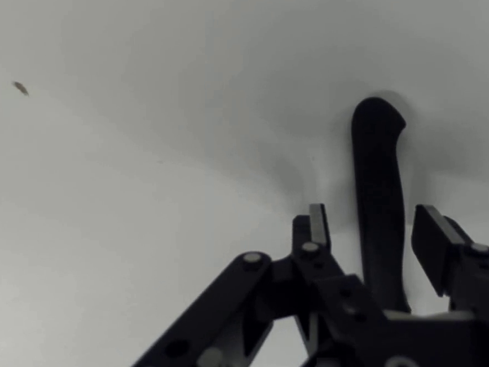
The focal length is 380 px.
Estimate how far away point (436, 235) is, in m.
0.143
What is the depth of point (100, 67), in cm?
16.6
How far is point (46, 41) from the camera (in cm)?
16.4
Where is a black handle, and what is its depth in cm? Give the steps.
Position in the image: (377, 121)
Edge pixels: (357, 205), (403, 204)
Size in the image = sqrt((403 - 357)**2 + (205 - 204)**2) = 46 px
True size ~ 2.1 cm
Depth = focal length * true size / size in the image = 380 * 2.1 / 46 = 17.3 cm
